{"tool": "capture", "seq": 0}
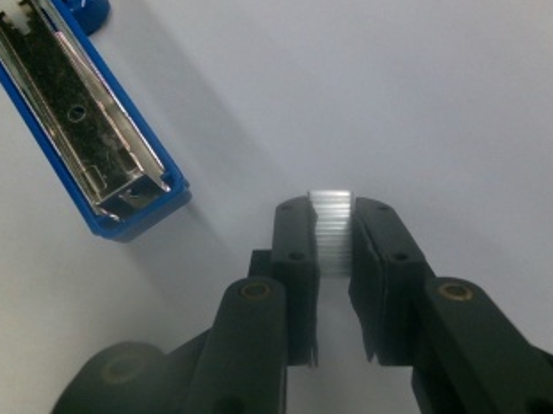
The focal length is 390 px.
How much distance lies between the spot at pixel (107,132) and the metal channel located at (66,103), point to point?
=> Approximately 15 mm.
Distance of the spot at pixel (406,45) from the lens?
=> Approximately 139 mm.
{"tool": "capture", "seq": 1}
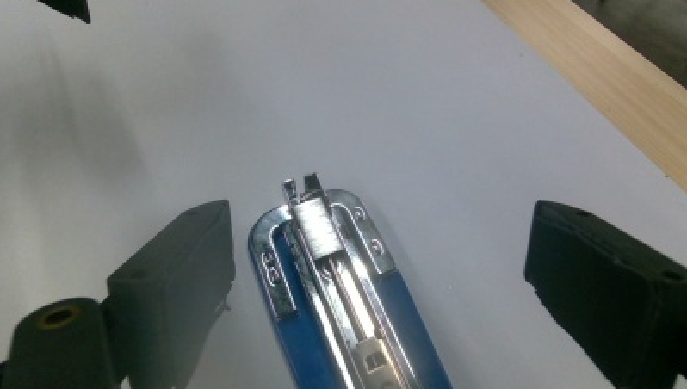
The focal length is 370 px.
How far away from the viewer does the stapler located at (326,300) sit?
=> Approximately 134 mm.
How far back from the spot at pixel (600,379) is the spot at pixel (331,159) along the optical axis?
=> Approximately 53 mm.
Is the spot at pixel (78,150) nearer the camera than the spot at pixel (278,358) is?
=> No.
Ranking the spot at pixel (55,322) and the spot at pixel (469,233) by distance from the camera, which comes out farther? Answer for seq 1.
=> The spot at pixel (469,233).
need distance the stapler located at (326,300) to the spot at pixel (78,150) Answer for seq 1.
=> Approximately 164 mm.
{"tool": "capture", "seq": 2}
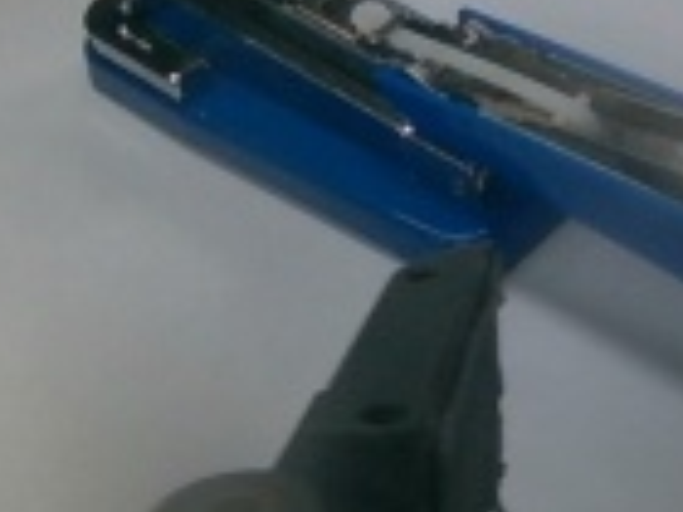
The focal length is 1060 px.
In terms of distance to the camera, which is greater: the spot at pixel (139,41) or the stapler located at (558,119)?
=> The spot at pixel (139,41).
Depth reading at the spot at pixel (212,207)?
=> Approximately 235 mm.
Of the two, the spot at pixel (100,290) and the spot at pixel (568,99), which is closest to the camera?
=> The spot at pixel (568,99).
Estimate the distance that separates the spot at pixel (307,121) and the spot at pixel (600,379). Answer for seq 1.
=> Approximately 183 mm.
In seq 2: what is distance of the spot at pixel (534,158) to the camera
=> Approximately 179 mm.
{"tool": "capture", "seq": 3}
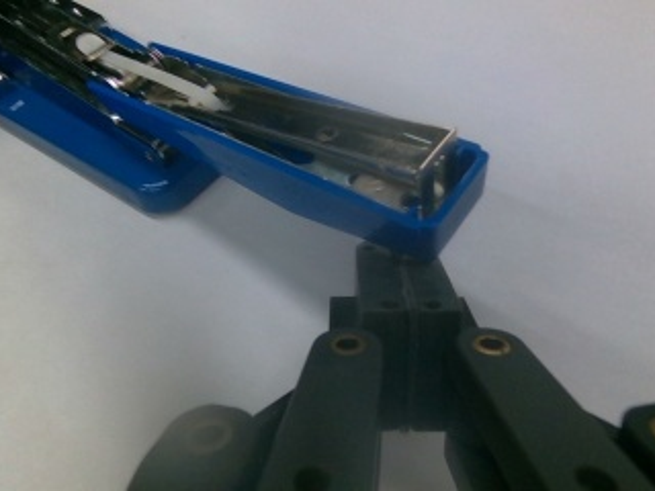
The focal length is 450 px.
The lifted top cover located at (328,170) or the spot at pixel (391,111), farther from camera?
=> The spot at pixel (391,111).
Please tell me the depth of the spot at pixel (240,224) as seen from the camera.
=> Approximately 138 mm.
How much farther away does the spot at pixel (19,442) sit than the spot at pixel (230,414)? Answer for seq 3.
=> Approximately 48 mm.
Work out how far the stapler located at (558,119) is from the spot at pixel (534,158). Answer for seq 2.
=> Approximately 8 mm.
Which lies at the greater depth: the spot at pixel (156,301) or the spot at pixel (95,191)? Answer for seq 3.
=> The spot at pixel (95,191).
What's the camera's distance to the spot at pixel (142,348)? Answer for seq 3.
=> Approximately 118 mm.
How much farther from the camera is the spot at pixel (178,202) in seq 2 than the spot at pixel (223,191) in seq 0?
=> 108 mm.
